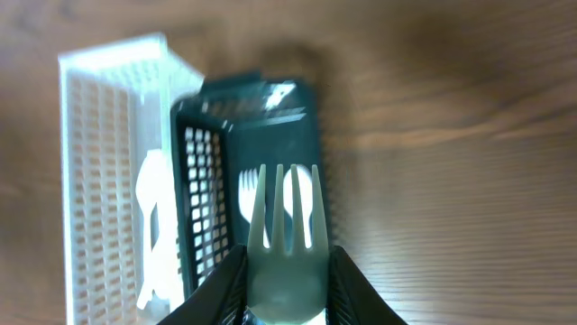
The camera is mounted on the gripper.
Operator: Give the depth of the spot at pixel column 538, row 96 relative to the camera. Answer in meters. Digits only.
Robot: 0.257
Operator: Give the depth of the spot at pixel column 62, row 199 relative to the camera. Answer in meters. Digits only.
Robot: 0.389
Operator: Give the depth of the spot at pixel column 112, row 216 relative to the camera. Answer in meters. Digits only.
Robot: 0.319
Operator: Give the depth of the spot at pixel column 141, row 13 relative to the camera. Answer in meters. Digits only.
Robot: 0.365
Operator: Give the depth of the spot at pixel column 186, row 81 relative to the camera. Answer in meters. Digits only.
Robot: 0.271
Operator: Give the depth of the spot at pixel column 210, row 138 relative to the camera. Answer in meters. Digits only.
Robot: 0.299
